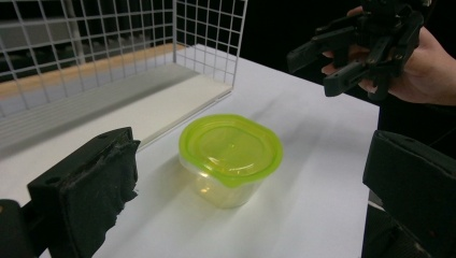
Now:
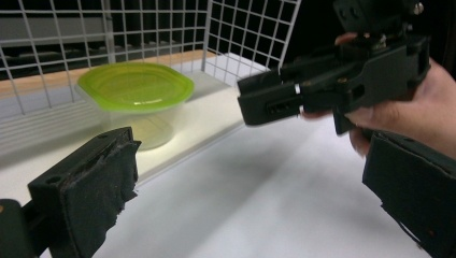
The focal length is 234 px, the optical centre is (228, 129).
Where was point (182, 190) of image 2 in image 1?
[167, 155]
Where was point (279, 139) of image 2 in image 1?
[242, 112]
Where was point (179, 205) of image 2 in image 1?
[166, 165]
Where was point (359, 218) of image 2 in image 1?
[303, 162]
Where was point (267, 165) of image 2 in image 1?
hidden
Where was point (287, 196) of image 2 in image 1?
hidden
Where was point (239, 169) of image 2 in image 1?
hidden
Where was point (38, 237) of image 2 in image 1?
on the gripper
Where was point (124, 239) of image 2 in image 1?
hidden
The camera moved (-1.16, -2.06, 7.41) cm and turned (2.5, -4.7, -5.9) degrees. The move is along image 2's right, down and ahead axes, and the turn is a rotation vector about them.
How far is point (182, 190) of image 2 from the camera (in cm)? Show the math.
Match in image 1: (167, 155)
Lens distortion: small
Corrected for the turn = (167, 155) rotated by (-2.5, 4.7, 5.9) degrees = (184, 159)
Parallax in y = 159 − 190 = -31 px
Pixels from centre = 159 − 129 = 30 px
Depth = (focal length × move down − pixels from centre × move ahead) / parallax = (234 × (-2.06) − 30 × 7.41) / (-31) = (-482.04 − 222.3) / (-31) = -704.34 / (-31) = 22.7 cm
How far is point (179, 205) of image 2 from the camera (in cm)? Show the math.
Match in image 1: (166, 165)
Lens distortion: small
Corrected for the turn = (166, 165) rotated by (-2.5, 4.7, 5.9) degrees = (182, 169)
Parallax in y = 169 − 205 = -36 px
Pixels from centre = 169 − 129 = 40 px
Depth = (focal length × move down − pixels from centre × move ahead) / parallax = (234 × (-2.06) − 40 × 7.41) / (-36) = (-482.04 − 296.4) / (-36) = -778.44 / (-36) = 21.6 cm
